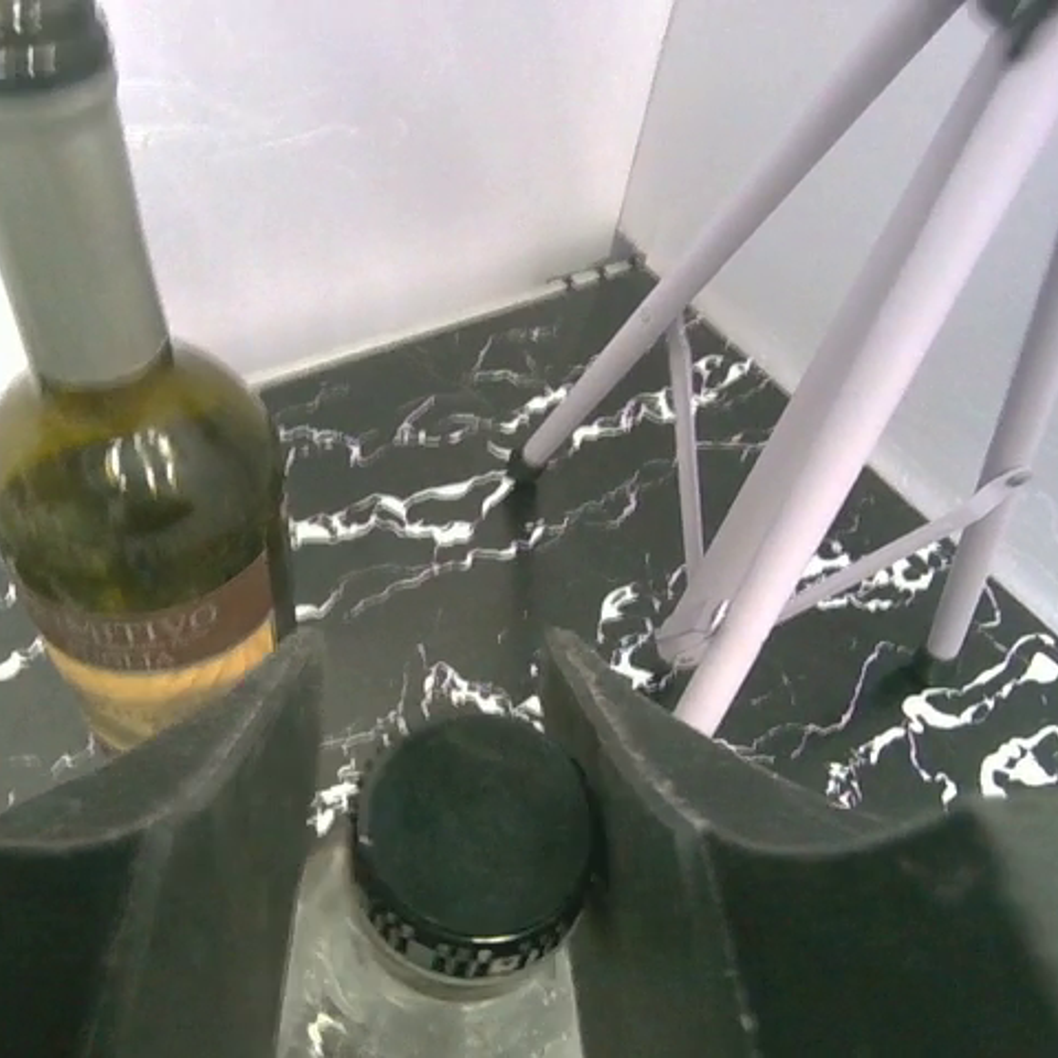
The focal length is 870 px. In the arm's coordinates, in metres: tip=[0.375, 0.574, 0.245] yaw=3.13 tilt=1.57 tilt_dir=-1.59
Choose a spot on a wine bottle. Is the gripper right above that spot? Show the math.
Wine bottle: pixel (126, 483)
Spot straight below the gripper: (389, 974)
Gap right in the picture ~ -0.067 m
Gap up in the picture ~ 0.050 m
Picture right, in the arm's axes = (cos(yaw), sin(yaw)) = (cos(3.13), sin(3.13)) = (-1.000, 0.012)
Picture up, in the arm's axes = (-sin(yaw), cos(yaw)) = (-0.012, -1.000)
Move = gap right * picture right + gap up * picture up = -0.067 * (-1.000, 0.012) + 0.050 * (-0.012, -1.000) = (0.066, -0.051) m
Goal = tip + move = (0.375, 0.574) + (0.066, -0.051) = (0.441, 0.523) m
Distance to move = sqrt(0.066**2 + (-0.051)**2) = 0.083 m
Lined up (within 0.02 m)? 0.083 >= 0.02, so no
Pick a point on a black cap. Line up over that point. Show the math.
Black cap: pixel (470, 816)
Spot straight below the gripper: (389, 974)
Gap right in the picture ~ 0.003 m
Gap up in the picture ~ -0.039 m (as if seen from straight overhead; perspective puts the point's pixel above the landing spot)
Picture right, in the arm's axes = (cos(yaw), sin(yaw)) = (cos(3.13), sin(3.13)) = (-1.000, 0.012)
Picture up, in the arm's axes = (-sin(yaw), cos(yaw)) = (-0.012, -1.000)
Move = gap right * picture right + gap up * picture up = 0.003 * (-1.000, 0.012) + (-0.039) * (-0.012, -1.000) = (-0.003, 0.039) m
Goal = tip + move = (0.375, 0.574) + (-0.003, 0.039) = (0.372, 0.613) m
Distance to move = sqrt((-0.003)**2 + 0.039**2) = 0.039 m
Lined up to begin with (within 0.02 m)? 0.039 >= 0.02, so no
